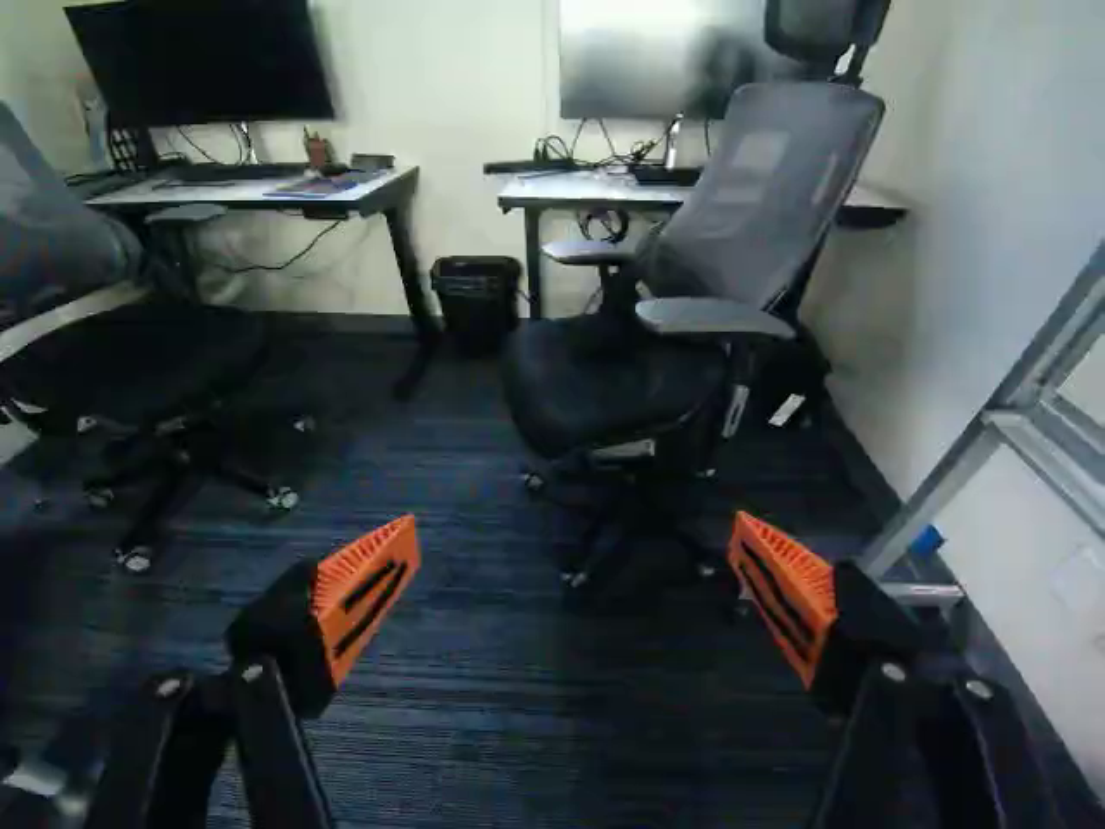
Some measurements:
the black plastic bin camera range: 5.9 ft
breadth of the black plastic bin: 1.1 ft
